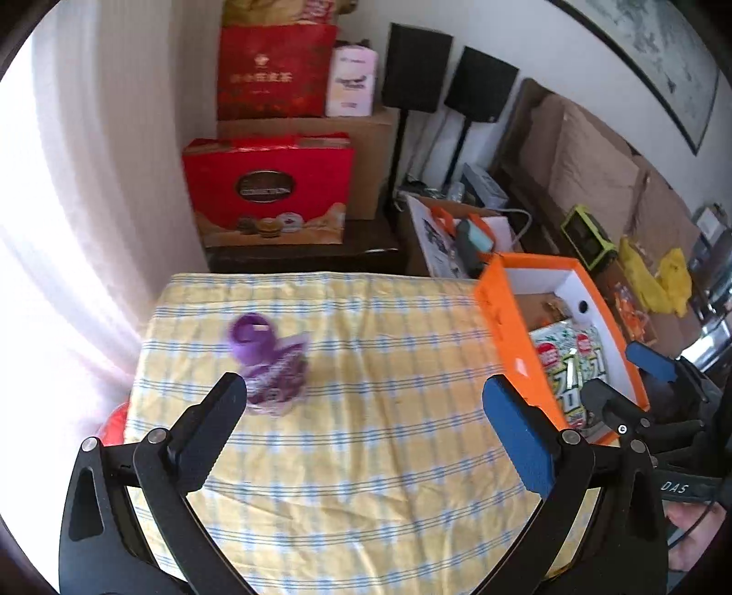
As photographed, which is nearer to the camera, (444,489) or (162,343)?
(444,489)

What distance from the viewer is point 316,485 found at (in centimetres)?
19.7

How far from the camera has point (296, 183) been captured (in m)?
0.49

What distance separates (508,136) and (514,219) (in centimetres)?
35.3

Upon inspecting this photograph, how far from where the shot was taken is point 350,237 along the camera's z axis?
0.67m

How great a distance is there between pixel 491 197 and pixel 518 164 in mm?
244

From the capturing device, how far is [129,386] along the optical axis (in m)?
0.32

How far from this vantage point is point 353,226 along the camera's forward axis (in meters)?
0.69

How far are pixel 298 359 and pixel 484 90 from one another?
2.726ft

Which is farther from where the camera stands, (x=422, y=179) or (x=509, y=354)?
(x=422, y=179)

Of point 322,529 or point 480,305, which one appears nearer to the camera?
point 322,529

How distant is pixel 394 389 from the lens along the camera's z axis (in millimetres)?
265

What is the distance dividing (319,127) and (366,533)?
62.5cm

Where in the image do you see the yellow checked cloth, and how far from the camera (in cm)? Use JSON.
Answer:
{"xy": [366, 457], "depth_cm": 21.9}

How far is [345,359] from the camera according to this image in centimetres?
27.7

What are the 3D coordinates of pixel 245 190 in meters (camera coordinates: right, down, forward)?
(-0.224, -0.201, 0.479)

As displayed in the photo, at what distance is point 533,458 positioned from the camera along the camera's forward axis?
0.06 m

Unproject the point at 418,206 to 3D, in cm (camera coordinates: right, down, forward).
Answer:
(14.0, -22.5, 67.8)
